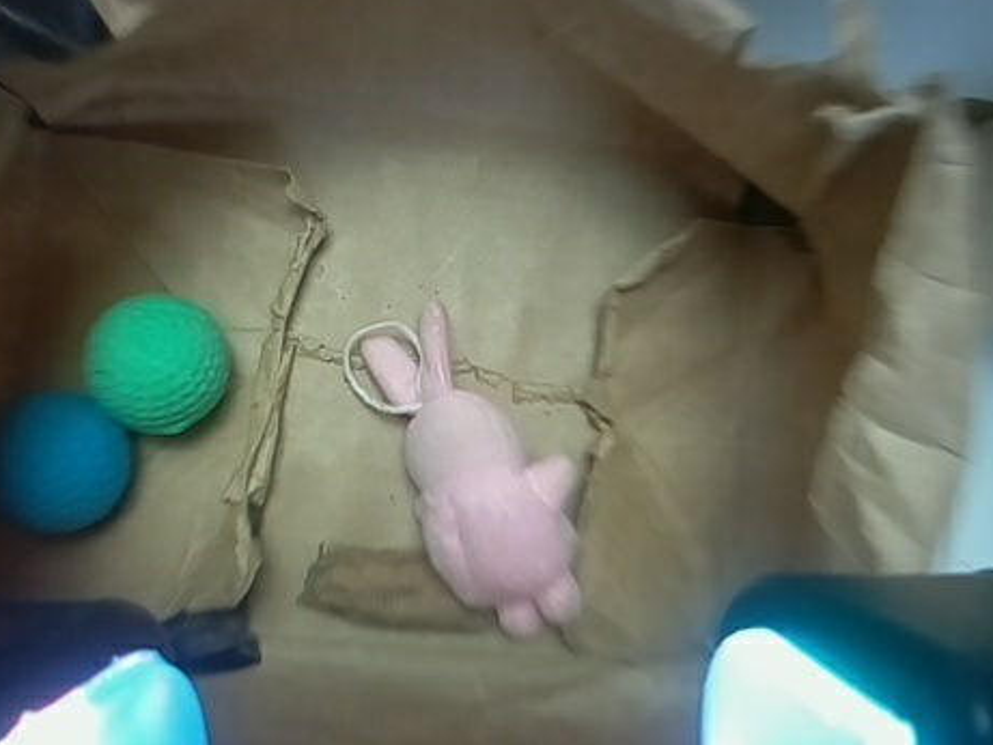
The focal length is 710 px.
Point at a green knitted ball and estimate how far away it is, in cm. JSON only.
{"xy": [158, 367], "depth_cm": 19.1}
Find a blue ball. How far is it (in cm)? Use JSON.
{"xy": [61, 464], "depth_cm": 19.2}
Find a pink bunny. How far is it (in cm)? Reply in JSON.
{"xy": [483, 494], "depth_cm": 20.3}
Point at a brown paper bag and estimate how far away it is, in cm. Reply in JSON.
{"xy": [479, 194], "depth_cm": 23.8}
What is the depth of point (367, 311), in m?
0.235
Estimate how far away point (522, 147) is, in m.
0.237
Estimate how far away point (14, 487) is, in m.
0.191
